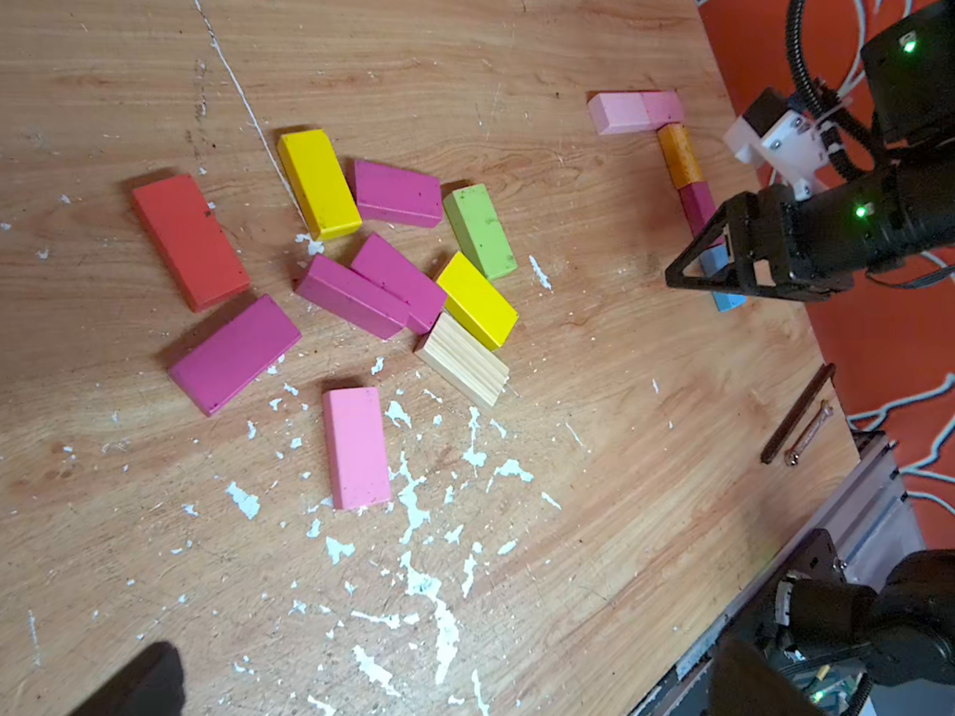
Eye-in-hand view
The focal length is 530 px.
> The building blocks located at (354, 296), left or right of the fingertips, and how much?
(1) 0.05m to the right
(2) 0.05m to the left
2
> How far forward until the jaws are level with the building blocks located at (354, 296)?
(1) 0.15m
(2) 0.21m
2
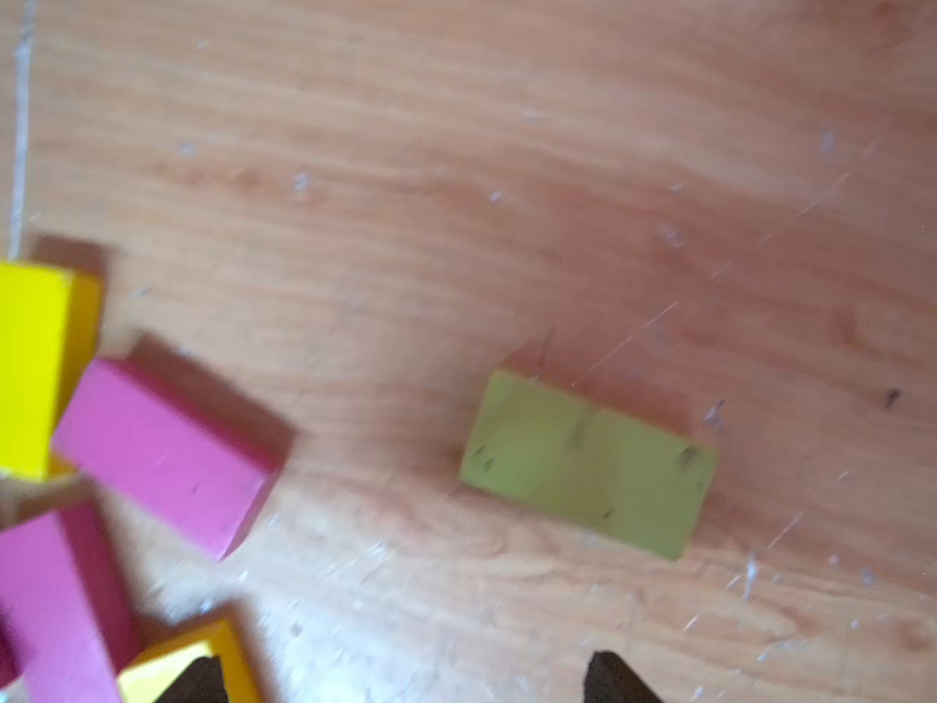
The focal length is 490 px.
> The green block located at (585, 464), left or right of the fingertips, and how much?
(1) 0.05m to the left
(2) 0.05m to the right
2
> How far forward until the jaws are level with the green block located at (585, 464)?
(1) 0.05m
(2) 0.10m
1
